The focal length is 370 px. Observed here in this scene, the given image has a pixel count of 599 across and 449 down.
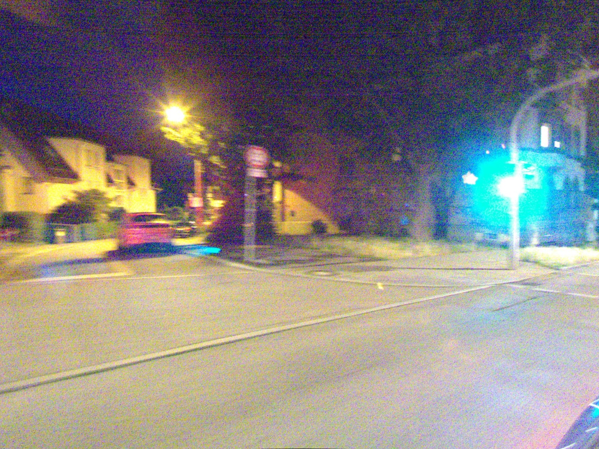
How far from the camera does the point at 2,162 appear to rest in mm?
28974

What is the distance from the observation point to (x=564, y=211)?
21.8 m

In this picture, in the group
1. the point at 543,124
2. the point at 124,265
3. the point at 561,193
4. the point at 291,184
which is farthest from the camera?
the point at 291,184

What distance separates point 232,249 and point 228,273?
16.3 feet

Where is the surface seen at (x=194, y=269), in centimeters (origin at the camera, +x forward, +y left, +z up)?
(949, 267, -111)

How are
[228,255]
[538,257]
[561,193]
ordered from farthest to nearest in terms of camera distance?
1. [561,193]
2. [538,257]
3. [228,255]

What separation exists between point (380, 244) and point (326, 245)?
2341 mm

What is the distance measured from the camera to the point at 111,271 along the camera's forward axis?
9.32 metres

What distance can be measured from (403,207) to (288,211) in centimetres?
811

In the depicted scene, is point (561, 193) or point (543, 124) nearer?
point (543, 124)

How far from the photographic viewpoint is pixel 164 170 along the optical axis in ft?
232

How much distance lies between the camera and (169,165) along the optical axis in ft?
233

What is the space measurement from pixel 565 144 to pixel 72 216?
33.1 meters

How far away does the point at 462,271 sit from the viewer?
1020cm

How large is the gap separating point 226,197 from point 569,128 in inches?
819

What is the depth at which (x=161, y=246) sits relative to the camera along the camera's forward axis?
15087mm

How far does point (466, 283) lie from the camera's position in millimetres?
8636

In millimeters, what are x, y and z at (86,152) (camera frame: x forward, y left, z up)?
(33602, 19166, 6242)

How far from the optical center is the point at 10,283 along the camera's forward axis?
7697 millimetres

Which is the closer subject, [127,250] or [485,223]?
[127,250]

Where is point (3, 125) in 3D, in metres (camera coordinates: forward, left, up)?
(28.78, 22.82, 7.32)

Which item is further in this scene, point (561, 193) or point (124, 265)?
point (561, 193)

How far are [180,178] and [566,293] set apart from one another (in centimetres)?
7066
